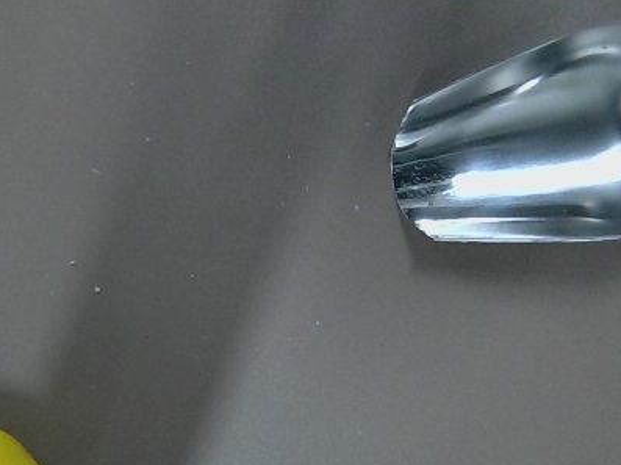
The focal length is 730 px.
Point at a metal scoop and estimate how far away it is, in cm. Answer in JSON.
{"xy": [592, 138], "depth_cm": 34.1}
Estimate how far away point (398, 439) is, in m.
0.391
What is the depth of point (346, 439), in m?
0.393
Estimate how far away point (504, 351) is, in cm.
38.7
